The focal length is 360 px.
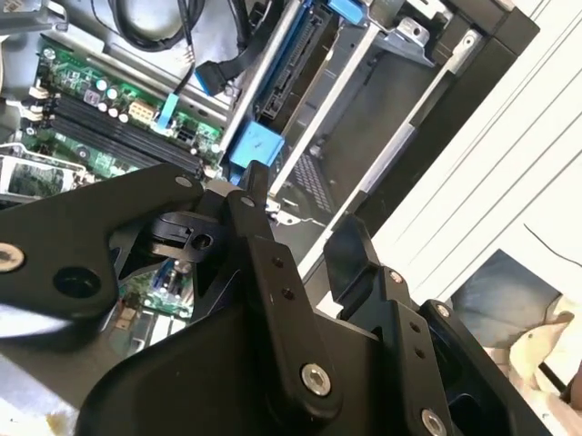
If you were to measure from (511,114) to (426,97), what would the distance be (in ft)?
0.812

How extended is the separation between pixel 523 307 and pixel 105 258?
93.2 centimetres

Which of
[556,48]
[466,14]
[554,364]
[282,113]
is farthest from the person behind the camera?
[554,364]

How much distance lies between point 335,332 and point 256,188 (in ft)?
0.195

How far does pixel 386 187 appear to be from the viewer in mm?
205

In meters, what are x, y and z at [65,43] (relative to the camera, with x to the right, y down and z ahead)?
(-0.186, -0.144, 0.294)

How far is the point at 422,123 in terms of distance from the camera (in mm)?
190

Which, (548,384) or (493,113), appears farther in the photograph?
(548,384)

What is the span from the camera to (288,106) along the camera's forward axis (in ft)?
0.637

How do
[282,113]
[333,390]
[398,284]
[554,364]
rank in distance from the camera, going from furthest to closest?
[554,364] > [282,113] > [398,284] > [333,390]

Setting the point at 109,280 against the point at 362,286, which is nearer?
the point at 109,280

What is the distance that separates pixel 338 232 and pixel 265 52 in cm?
10.5

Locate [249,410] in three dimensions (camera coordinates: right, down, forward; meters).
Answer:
(-0.007, 0.033, 0.061)

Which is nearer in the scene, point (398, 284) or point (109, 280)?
point (109, 280)

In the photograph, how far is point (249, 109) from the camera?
0.656ft

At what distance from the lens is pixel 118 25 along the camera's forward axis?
0.948ft

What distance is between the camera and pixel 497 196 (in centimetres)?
42.5

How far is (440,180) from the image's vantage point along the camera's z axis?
1.325 ft

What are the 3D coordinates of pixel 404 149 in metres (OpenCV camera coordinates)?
(0.062, -0.037, 0.195)

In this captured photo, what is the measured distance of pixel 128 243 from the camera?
86 mm

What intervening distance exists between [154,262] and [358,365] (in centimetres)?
5.9

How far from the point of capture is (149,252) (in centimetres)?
9.7

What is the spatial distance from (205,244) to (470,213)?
16.05 inches
